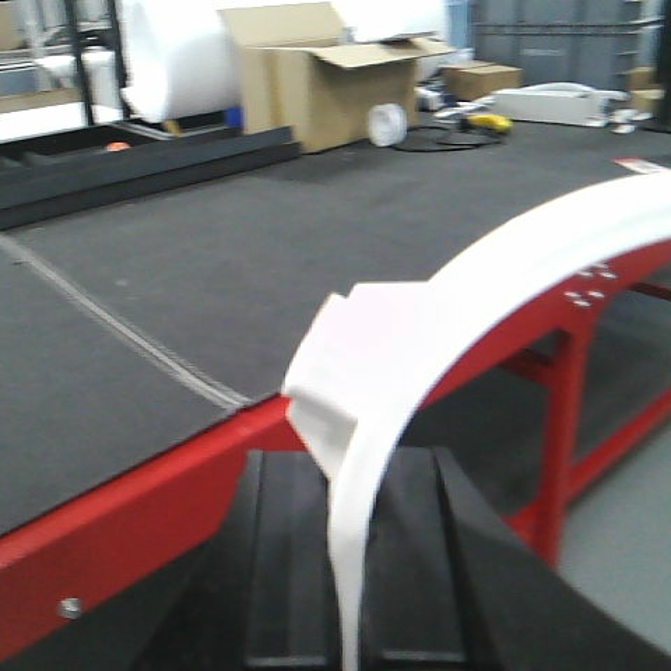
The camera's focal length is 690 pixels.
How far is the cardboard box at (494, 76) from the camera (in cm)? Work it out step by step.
Actual size ≈ 24.3 cm
Endpoints: (446, 85), (522, 72)
Size in pixels = √((522 − 446)² + (85 − 72)²) = 77 px
Distance = focal length × actual size ÷ size in pixels = 690 × 24.3 ÷ 77 = 217.8 cm
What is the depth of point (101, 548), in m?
0.61
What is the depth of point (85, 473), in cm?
65.5
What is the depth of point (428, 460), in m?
0.11
